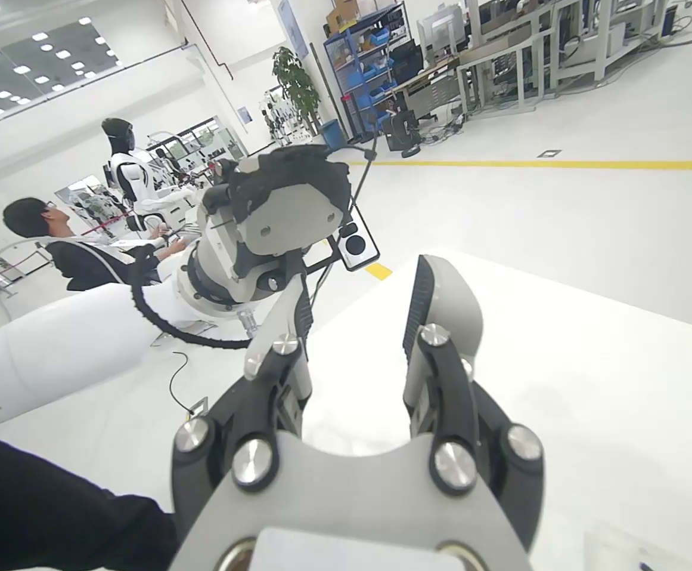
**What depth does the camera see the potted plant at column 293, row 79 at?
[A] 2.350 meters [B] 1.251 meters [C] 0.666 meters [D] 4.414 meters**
[D]

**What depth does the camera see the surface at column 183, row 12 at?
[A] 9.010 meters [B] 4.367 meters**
[B]

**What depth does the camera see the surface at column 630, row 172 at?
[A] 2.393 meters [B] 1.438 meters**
[B]

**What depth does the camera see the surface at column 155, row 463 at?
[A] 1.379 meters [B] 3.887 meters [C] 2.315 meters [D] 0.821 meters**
[A]

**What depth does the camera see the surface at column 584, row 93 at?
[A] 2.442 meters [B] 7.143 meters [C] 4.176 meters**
[A]

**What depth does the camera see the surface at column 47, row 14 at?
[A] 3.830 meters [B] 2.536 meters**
[A]

